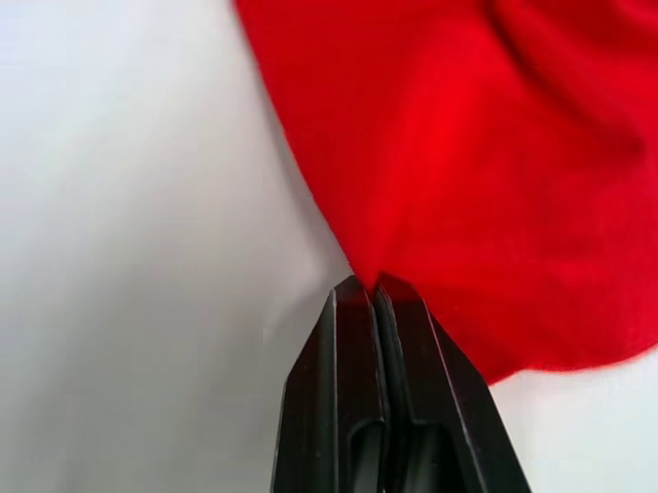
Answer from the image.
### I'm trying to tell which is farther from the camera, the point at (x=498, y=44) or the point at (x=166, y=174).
the point at (x=498, y=44)

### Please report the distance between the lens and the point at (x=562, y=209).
110 mm

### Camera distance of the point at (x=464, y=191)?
108 mm

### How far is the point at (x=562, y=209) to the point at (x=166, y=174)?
105 mm

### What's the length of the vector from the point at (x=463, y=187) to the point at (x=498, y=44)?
52 mm

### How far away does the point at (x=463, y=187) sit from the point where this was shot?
108 mm

